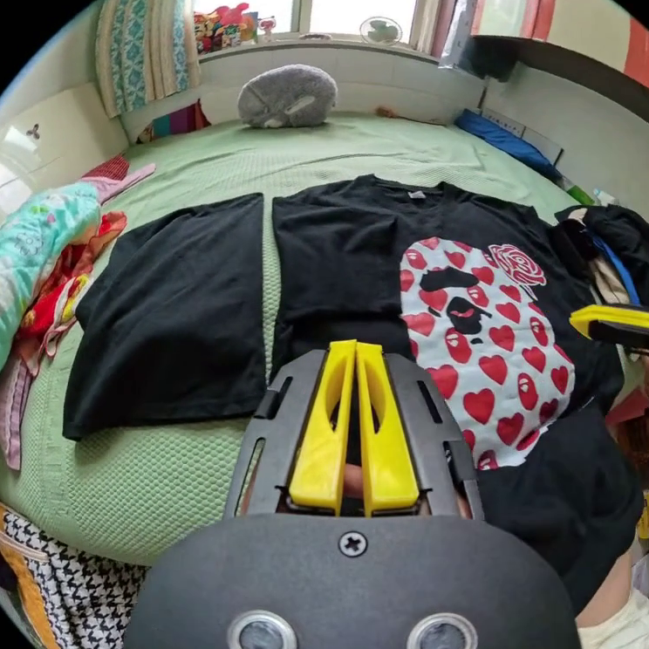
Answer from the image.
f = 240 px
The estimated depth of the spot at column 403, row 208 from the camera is 43.5 cm.
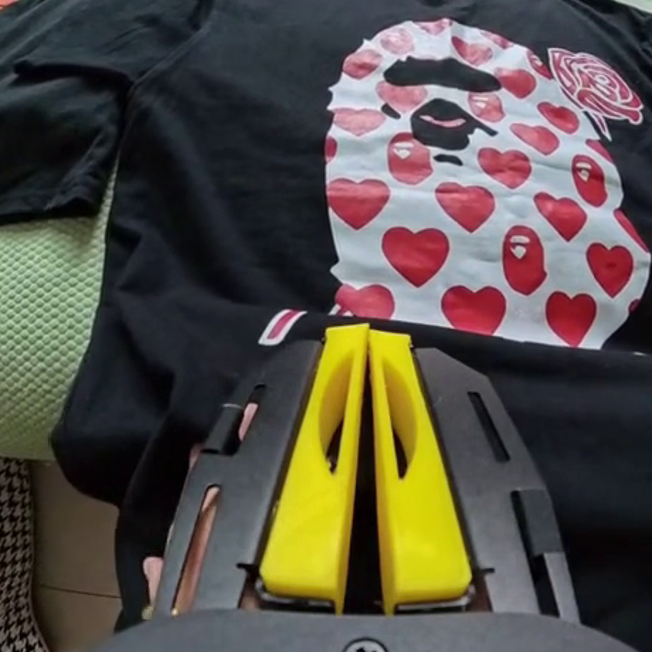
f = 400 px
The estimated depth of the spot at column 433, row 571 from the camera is 5.9 cm.
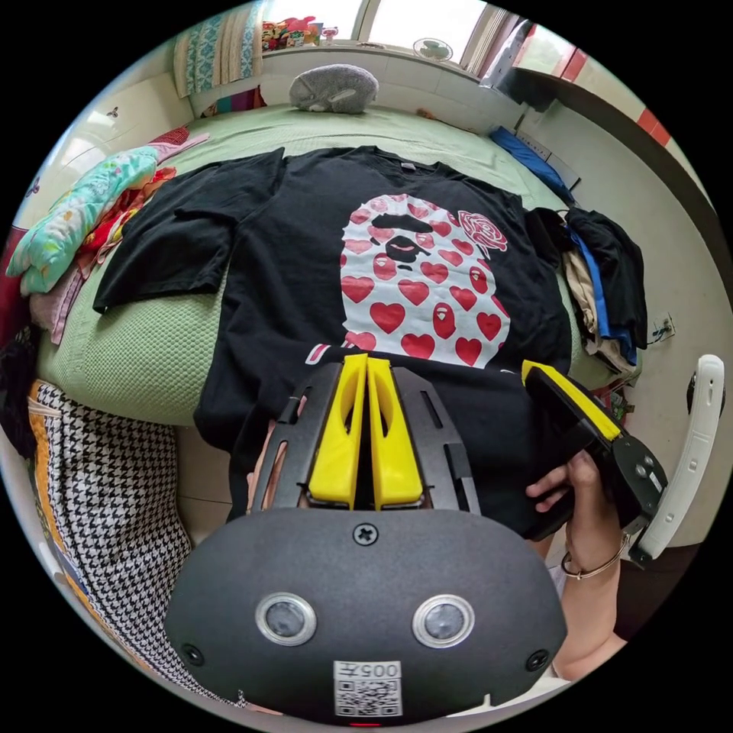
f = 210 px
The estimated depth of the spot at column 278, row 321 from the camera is 24.3 cm.
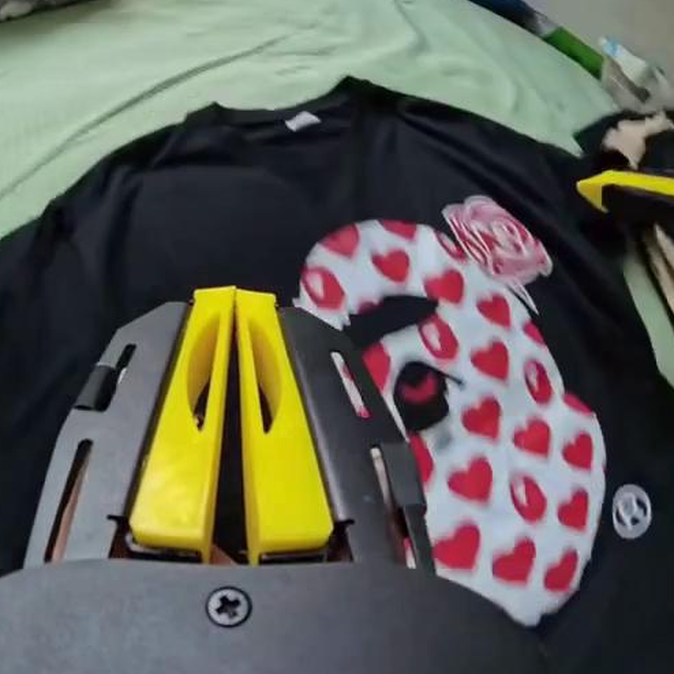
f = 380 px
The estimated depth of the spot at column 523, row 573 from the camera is 28.1 cm.
